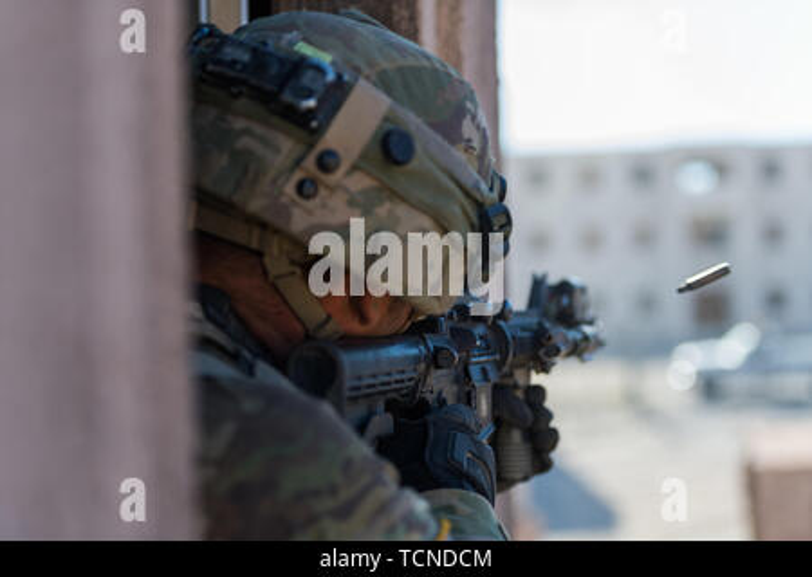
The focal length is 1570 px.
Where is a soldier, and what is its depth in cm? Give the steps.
Position in the image: (273, 303)
Edges: (323, 15), (334, 538)
Span in pixels = sqrt((334 - 323)^2 + (538 - 15)^2) = 523 px
Real span: about 44.3 cm
Depth = focal length * real span / span in pixels = 1570 * 44.3 / 523 = 133.0 cm
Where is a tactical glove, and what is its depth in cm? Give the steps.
Position in the image: (442, 451)
Edges: (381, 439), (495, 467)
Span in pixels = sqrt((495 - 381)^2 + (467 - 439)^2) = 117 px
Real span: about 10.2 cm
Depth = focal length * real span / span in pixels = 1570 * 10.2 / 117 = 136.9 cm
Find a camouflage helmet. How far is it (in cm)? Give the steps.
Position in the image: (334, 145)
Edges: (193, 98), (504, 206)
Span in pixels = sqrt((504 - 193)^2 + (206 - 98)^2) = 329 px
Real span: about 28.0 cm
Depth = focal length * real span / span in pixels = 1570 * 28.0 / 329 = 133.6 cm
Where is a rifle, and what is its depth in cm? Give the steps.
Position in the image: (452, 365)
Edges: (300, 386), (599, 336)
Span in pixels = sqrt((599 - 300)^2 + (386 - 336)^2) = 303 px
Real span: about 31.0 cm
Depth = focal length * real span / span in pixels = 1570 * 31.0 / 303 = 160.6 cm
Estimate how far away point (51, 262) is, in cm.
96.4
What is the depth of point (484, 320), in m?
1.770
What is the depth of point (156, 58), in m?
0.999
